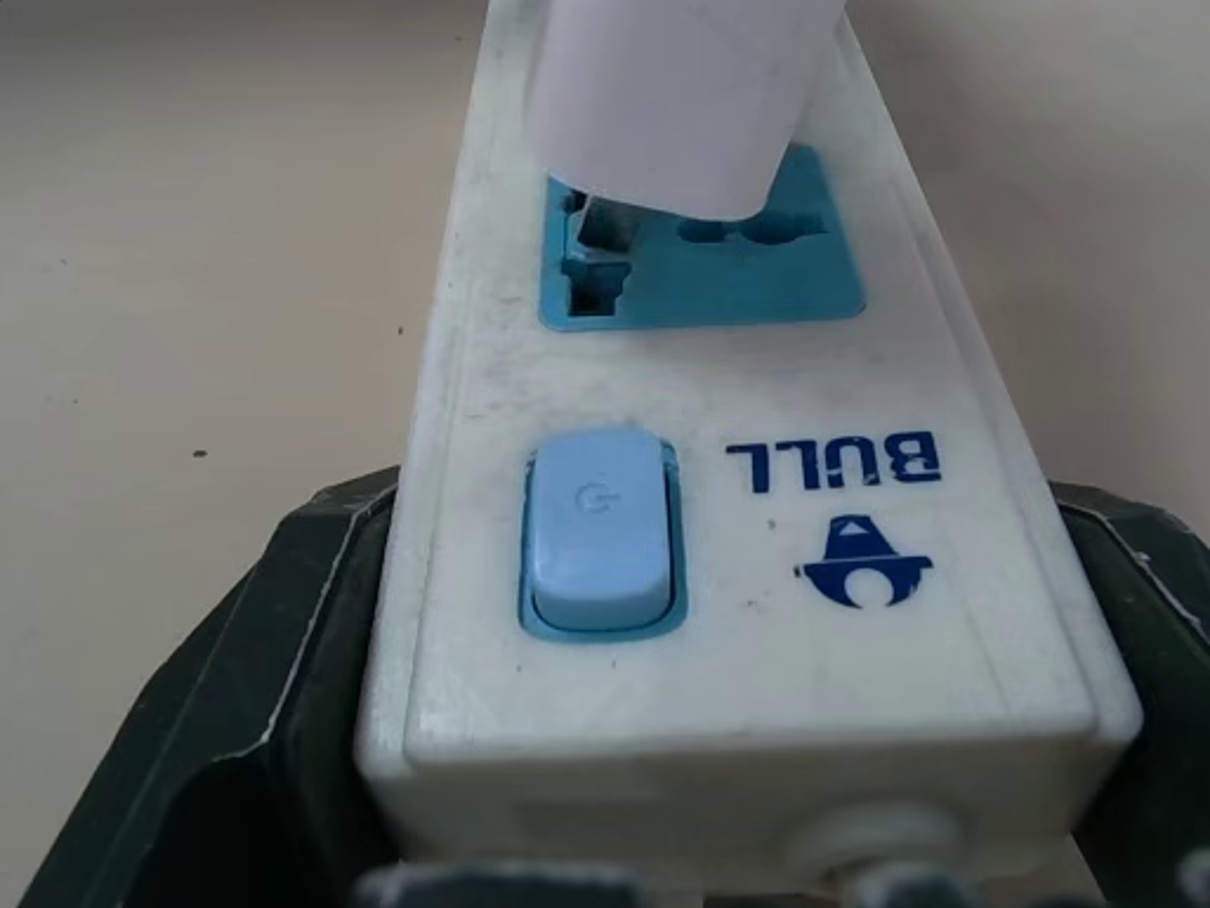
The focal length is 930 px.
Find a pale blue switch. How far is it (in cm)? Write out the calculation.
Position in the image: (600, 505)
Edges: (529, 529), (668, 529)
Size in the image = 668 - 529 = 139 px
Actual size ≈ 1.0 cm
Depth = focal length · actual size / size in the image = 930 · 1.0 / 139 = 6.7 cm
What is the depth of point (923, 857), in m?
0.068
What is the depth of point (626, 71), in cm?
7.5
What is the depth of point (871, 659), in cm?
6.5
